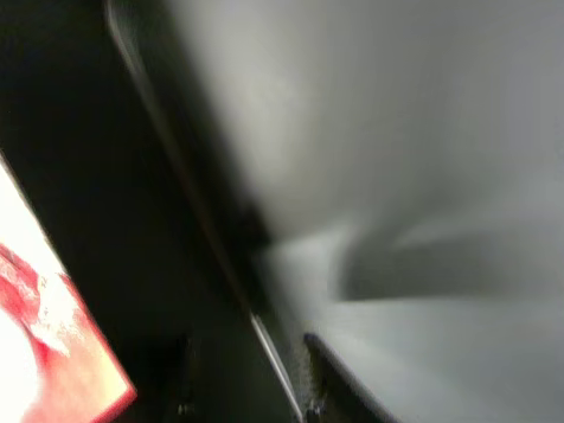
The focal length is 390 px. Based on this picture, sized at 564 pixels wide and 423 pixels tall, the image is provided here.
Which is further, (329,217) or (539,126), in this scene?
(329,217)

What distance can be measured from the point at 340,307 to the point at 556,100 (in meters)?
0.07

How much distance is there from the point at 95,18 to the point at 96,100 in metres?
0.02

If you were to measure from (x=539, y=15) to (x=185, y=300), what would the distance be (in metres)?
0.09

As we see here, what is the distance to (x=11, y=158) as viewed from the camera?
0.07 meters

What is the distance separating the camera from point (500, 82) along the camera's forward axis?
7.2cm

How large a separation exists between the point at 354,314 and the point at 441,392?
30mm

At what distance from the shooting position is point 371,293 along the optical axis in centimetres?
9.9

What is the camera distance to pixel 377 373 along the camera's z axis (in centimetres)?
10.9

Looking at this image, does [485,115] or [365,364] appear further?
[365,364]

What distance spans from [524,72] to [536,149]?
14mm

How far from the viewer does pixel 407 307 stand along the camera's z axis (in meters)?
0.10

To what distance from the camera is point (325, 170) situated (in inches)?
3.56

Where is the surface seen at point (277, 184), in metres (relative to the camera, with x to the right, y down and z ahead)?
(-0.001, -0.007, 0.097)

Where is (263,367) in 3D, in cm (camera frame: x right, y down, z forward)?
(-0.6, 4.6, 11.4)

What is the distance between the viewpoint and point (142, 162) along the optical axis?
92mm

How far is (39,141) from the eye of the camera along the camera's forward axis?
0.230 ft

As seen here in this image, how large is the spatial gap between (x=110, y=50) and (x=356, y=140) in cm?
6.2

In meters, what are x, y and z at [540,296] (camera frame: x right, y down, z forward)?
(0.053, 0.018, 0.084)

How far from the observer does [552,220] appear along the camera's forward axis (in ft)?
0.25

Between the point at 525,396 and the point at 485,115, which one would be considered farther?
the point at 525,396
